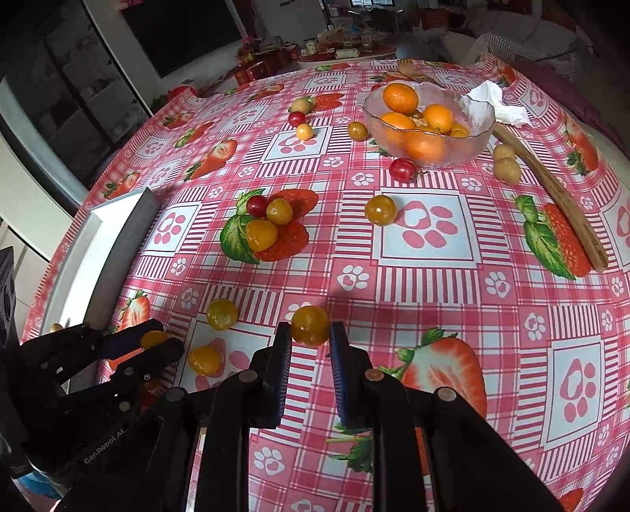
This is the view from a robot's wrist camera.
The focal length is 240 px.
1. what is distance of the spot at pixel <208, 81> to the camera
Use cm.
It's about 197.3 centimetres away.
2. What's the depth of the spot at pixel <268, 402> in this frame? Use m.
Roughly 0.066 metres.
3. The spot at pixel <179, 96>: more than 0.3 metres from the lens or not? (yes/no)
yes
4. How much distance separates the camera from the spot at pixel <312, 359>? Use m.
Somewhere near 0.133 metres.
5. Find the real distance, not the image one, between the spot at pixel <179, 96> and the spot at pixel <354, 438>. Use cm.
~77.4 centimetres
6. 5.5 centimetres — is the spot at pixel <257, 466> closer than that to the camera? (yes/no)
no
